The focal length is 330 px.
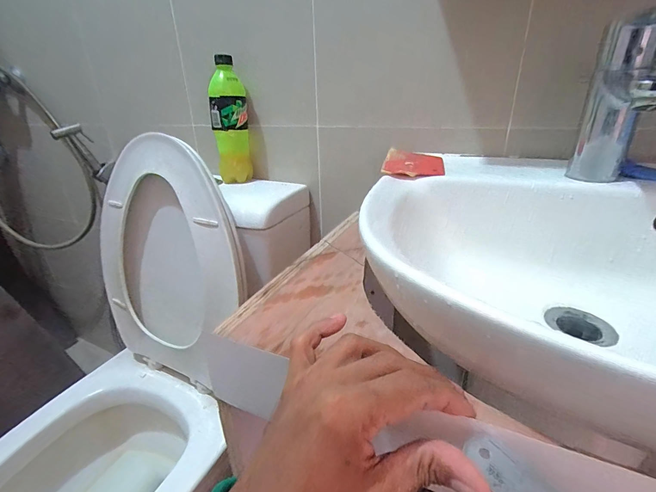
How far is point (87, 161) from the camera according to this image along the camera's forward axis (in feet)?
2.621

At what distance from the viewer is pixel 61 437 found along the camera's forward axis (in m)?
0.626

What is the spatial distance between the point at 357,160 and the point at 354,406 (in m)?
0.462

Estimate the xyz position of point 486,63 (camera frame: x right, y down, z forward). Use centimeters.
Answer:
(21.1, -24.5, 44.0)

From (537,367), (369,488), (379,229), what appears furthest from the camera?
(379,229)

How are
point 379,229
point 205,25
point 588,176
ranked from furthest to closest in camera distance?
1. point 205,25
2. point 588,176
3. point 379,229

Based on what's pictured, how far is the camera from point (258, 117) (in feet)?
1.973

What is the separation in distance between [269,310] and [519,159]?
391mm

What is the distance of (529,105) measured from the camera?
0.439 metres

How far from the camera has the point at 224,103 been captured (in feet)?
1.776

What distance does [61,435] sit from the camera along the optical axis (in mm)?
626

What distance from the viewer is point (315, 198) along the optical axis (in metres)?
0.621

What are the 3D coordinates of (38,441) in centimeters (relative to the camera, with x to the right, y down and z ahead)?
(-51.7, 35.1, 59.0)

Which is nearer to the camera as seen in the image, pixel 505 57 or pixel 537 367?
pixel 537 367

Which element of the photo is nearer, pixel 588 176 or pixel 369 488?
pixel 369 488

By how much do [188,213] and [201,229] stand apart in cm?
3.3

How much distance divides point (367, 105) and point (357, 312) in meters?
0.359

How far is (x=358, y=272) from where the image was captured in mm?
395

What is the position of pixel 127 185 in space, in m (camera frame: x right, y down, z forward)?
(-0.338, -0.103, 0.556)

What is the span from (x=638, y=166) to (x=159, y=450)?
994mm

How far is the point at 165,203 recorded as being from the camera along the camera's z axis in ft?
1.877

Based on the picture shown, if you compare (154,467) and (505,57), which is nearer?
(505,57)

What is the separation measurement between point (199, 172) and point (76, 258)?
2.660ft
